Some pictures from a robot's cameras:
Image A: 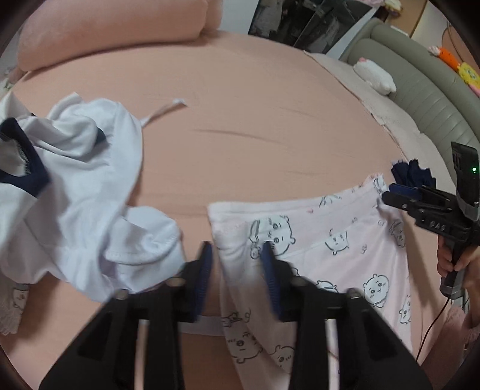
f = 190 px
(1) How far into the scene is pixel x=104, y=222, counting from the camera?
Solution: The depth is 4.1in.
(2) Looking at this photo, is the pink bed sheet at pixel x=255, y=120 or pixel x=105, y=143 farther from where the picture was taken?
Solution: The pink bed sheet at pixel x=255, y=120 is further.
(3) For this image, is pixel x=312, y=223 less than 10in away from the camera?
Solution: yep
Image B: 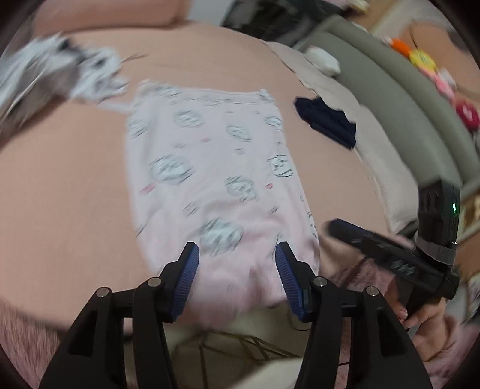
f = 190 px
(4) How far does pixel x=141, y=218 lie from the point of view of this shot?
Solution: Maybe 6.3in.
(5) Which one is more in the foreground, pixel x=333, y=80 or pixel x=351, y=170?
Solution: Pixel x=351, y=170 is closer to the camera.
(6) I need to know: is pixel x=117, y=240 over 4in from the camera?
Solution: yep
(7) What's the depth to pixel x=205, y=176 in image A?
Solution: The camera is 6.5in from pixel x=205, y=176 in image A.
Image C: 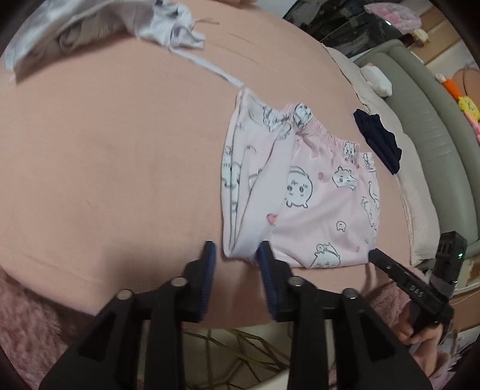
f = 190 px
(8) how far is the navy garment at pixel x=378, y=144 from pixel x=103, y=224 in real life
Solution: The distance is about 22.7in.
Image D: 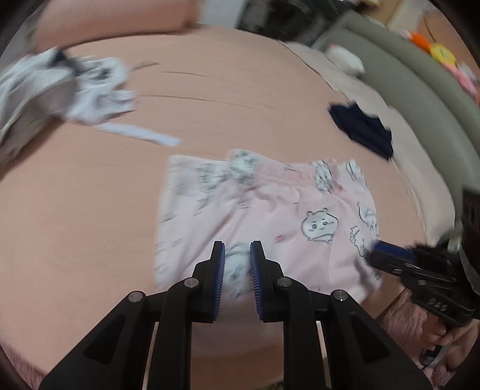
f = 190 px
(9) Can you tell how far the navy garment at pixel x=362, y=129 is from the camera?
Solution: Roughly 13.6in.
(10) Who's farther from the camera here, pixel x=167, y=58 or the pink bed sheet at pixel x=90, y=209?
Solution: Pixel x=167, y=58, by depth.
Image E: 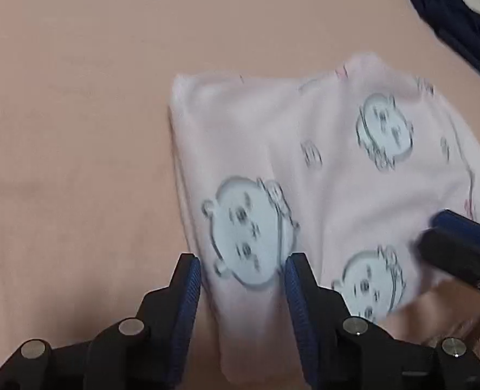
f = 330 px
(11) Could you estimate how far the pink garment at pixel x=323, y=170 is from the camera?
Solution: Looks like 5.7in.
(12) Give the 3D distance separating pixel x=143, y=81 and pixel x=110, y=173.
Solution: It comes to 2.1in.
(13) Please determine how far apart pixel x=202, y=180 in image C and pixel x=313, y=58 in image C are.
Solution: Estimated: 26.7in.
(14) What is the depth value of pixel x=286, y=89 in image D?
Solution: It's about 14.5in away.
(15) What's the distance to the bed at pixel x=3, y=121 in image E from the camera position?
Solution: The bed at pixel x=3, y=121 in image E sits about 4.7in away.
